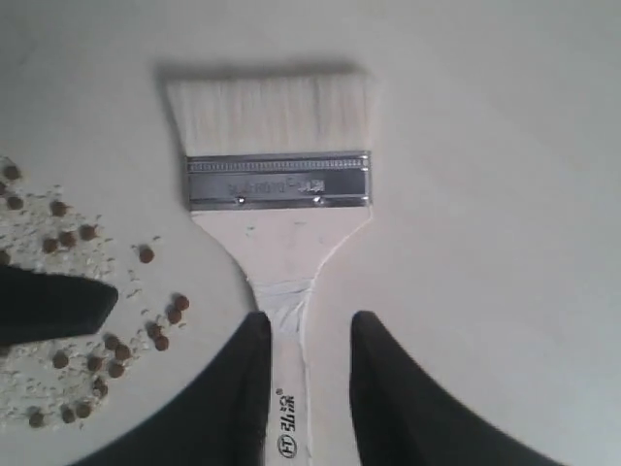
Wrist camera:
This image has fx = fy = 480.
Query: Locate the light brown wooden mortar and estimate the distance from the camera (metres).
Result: Can't see any light brown wooden mortar
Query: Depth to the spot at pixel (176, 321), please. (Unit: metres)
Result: 0.263 m
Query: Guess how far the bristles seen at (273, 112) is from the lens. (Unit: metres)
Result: 0.256 m
